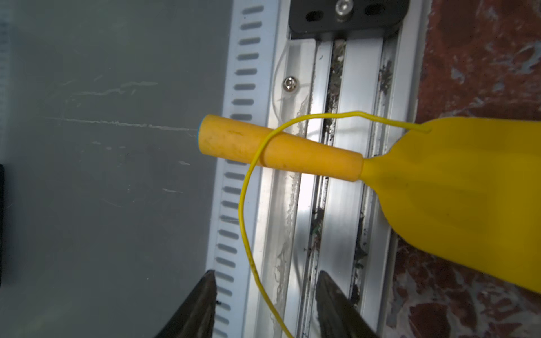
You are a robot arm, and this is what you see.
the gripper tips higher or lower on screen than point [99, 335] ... higher
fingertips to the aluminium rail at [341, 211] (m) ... 0.07
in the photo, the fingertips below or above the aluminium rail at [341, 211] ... below
